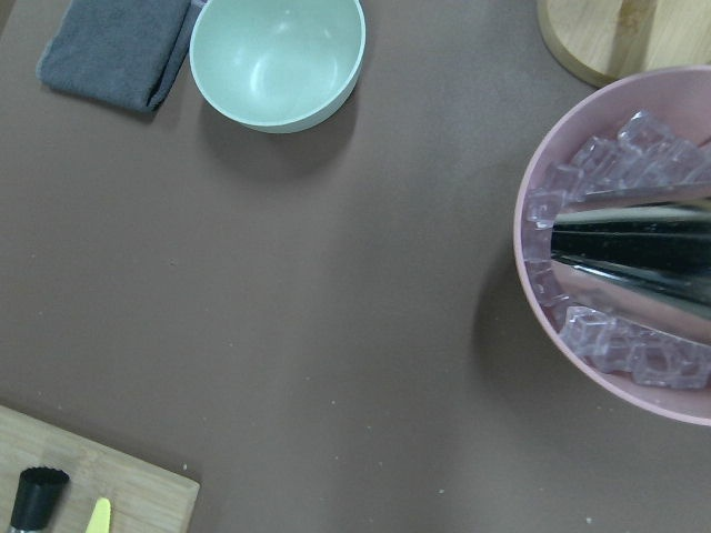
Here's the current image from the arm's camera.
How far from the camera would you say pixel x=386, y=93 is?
I'd estimate 43.0 centimetres.
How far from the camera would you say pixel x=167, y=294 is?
I'd estimate 42.6 centimetres.
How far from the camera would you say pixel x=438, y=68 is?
I'd estimate 42.7 centimetres.
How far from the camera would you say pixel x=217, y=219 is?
I'd estimate 43.1 centimetres.
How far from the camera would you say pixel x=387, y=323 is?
I'd estimate 39.7 centimetres.
